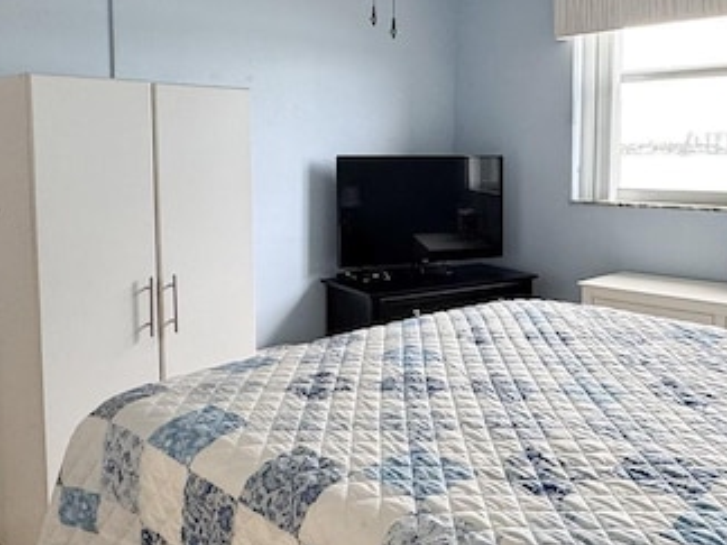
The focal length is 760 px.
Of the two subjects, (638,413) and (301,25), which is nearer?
(638,413)

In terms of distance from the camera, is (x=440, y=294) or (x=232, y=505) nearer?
(x=232, y=505)

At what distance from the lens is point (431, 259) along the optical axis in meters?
4.11

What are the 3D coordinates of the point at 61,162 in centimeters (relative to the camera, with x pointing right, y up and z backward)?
(-97, 36, -252)

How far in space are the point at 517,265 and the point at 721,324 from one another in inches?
57.4

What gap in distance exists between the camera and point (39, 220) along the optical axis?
2500 millimetres

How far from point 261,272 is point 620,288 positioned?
1.72 metres

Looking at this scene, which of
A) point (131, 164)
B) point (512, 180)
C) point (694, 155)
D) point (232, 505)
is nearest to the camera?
point (232, 505)

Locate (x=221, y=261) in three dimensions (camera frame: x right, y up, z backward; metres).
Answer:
(-0.54, 0.05, -3.00)

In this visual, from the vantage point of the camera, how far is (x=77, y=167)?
8.40 feet

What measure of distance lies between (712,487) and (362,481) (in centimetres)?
58

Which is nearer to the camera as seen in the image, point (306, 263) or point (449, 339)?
point (449, 339)

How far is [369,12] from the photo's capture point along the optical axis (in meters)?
4.03

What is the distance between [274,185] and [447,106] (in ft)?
4.35

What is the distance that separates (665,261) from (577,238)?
0.51m

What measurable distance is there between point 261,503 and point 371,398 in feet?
1.43

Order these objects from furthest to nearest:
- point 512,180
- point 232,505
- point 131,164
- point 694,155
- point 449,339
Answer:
point 512,180 > point 694,155 > point 131,164 > point 449,339 > point 232,505

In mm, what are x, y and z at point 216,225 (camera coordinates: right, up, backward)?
(-558, 189, -2963)

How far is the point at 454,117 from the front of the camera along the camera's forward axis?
14.9ft

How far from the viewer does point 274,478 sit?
1355 millimetres

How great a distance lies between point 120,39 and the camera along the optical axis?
3133 mm

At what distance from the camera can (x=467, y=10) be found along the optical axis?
4.38 meters

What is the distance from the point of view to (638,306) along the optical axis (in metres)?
3.36
